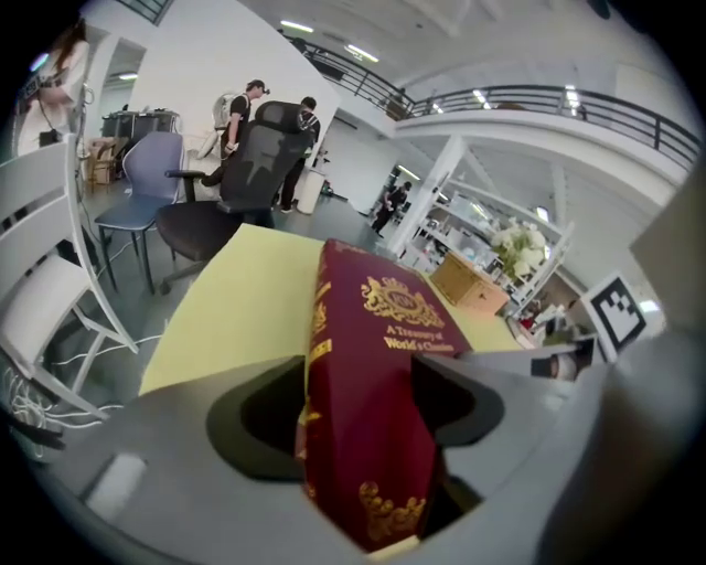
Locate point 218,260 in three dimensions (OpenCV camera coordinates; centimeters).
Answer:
(-16.8, -1.6, 17.2)

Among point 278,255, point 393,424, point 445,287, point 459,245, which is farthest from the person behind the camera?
point 459,245

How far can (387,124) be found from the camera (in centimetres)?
340.4

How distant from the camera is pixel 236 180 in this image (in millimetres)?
773

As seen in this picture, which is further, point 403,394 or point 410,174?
point 410,174

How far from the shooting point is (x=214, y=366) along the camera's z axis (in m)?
0.09

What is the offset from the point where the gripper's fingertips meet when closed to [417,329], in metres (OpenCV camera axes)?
(0.042, -0.009, 0.015)

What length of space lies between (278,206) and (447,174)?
279.6cm

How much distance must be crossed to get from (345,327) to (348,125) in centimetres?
580.3

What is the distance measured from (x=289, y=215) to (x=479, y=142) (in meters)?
3.13

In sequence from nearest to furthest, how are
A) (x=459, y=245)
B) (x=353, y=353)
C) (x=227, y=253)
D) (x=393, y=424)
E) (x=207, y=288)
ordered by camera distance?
(x=393, y=424) → (x=353, y=353) → (x=207, y=288) → (x=227, y=253) → (x=459, y=245)

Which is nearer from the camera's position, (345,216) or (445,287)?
(445,287)

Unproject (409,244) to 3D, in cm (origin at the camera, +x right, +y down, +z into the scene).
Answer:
(99.0, -53.5, 288.9)

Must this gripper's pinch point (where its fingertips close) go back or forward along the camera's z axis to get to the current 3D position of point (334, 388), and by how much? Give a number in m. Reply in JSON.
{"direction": "back", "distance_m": 0.039}

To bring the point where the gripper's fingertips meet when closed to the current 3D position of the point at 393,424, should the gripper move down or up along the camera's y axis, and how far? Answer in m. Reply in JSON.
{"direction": "down", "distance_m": 0.021}

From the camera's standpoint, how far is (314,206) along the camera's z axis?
3329mm

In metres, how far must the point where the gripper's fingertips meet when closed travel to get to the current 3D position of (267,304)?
0.12

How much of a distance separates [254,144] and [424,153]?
16.968 feet

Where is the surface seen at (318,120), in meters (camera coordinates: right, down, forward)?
(-0.485, -2.029, 1.706)

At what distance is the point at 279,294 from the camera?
181 millimetres

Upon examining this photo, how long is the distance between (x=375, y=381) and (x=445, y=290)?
1.277ft

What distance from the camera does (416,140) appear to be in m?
3.30

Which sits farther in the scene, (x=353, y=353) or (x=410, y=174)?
(x=410, y=174)

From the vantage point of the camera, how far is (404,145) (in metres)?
4.26

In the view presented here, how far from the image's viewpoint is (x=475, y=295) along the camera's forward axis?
0.38 meters

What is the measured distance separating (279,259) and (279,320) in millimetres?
107

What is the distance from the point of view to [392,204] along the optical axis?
3.35 metres
